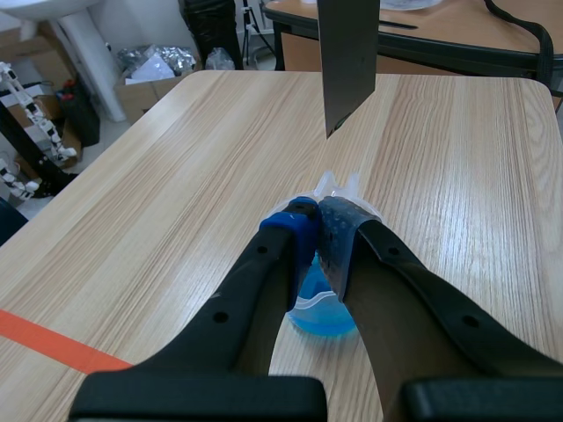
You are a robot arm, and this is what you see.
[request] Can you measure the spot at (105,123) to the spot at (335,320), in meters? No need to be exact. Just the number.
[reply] 2.47
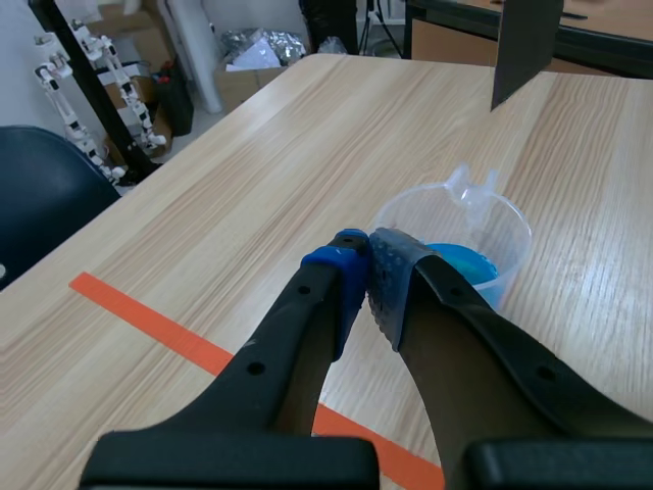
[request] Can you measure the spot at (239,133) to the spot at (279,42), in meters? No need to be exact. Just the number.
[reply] 1.97
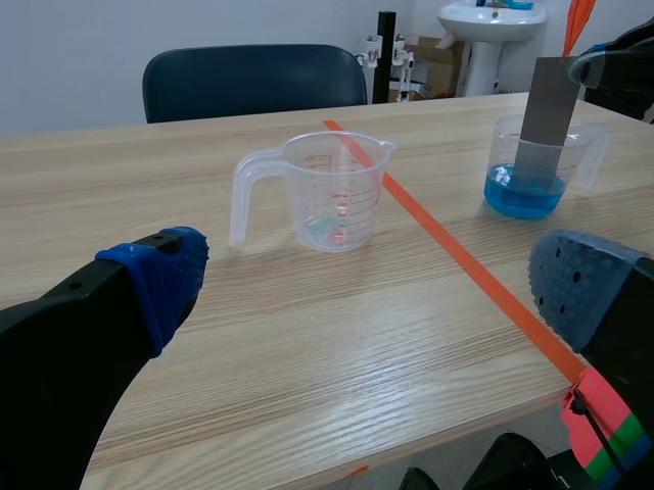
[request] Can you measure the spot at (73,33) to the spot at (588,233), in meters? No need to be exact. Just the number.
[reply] 1.76
